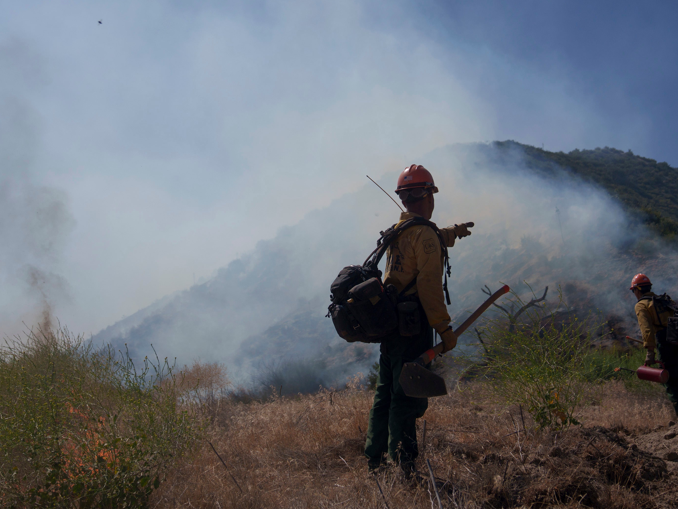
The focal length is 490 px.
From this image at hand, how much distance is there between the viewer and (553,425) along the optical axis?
12.4 ft

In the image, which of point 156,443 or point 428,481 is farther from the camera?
point 156,443

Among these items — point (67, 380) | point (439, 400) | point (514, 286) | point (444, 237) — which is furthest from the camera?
point (514, 286)

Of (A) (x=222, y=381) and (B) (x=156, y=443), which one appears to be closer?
(B) (x=156, y=443)

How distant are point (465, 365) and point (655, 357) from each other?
2.18 m

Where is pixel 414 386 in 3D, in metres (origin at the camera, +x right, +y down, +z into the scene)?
(0.47, 0.81, 3.01)

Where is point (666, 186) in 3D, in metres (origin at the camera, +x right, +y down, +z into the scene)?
(27.77, -5.72, 39.21)

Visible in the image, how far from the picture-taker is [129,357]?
4.35m

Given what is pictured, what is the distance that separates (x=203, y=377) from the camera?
807 cm

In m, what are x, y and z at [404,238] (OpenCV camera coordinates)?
(0.49, -0.12, 3.49)

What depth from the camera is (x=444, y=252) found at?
3454 millimetres

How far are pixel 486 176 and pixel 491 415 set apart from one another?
116 feet

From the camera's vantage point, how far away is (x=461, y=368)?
4.97 meters

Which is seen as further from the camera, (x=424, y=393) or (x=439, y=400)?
(x=439, y=400)

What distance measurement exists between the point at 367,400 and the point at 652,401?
15.2 ft

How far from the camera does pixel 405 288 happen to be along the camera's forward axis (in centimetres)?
344

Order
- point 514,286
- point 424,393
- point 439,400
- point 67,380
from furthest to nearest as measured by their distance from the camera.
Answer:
1. point 514,286
2. point 439,400
3. point 67,380
4. point 424,393

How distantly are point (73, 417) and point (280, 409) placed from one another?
10.8 feet

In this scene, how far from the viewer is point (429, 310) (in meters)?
3.25

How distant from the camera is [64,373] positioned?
170 inches

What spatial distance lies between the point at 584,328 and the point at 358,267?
8.39ft

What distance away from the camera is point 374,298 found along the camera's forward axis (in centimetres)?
318

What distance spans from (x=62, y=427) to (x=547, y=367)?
11.3 ft
